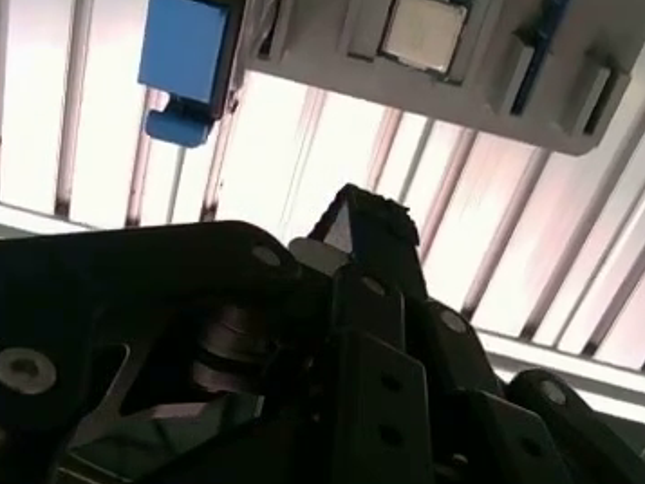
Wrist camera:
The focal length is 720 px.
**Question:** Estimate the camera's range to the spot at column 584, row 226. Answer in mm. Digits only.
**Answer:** 393

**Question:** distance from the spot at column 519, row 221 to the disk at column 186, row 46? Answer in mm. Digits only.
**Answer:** 249

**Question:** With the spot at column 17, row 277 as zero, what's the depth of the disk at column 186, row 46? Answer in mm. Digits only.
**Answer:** 110

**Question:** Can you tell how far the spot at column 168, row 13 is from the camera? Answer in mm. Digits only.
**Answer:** 191

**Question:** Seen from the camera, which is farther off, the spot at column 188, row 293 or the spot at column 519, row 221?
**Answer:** spot at column 519, row 221

